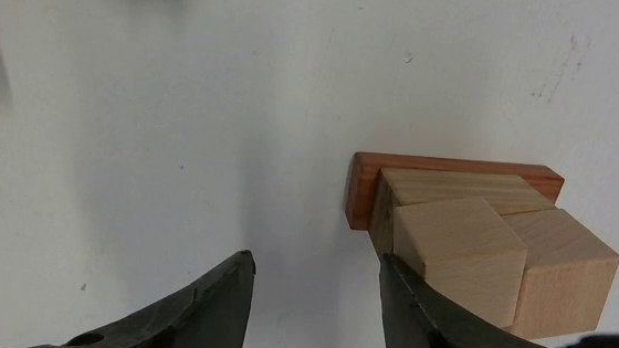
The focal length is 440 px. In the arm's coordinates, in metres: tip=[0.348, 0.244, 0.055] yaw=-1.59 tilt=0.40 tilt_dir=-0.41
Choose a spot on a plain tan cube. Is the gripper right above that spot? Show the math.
Plain tan cube: pixel (455, 241)
Spot straight below the gripper: (303, 204)
Gap right in the image ~ 0.037 m
Gap up in the image ~ 0.022 m (measured parallel to the ground, though from here the point appears below the landing spot)
Image right, in the arm's axes = (cos(yaw), sin(yaw)) = (cos(-1.59), sin(-1.59)) = (-0.019, -1.000)
Image up, in the arm's axes = (-sin(yaw), cos(yaw)) = (1.000, -0.019)
Move = gap right * image right + gap up * image up = 0.037 * (-0.019, -1.000) + 0.022 * (1.000, -0.019) = (0.021, -0.037) m
Goal = tip + move = (0.348, 0.244) + (0.021, -0.037) = (0.369, 0.207) m
Distance to move = sqrt(0.021**2 + (-0.037)**2) = 0.043 m
Lined up (within 0.02 m)? 0.043 >= 0.02, so no
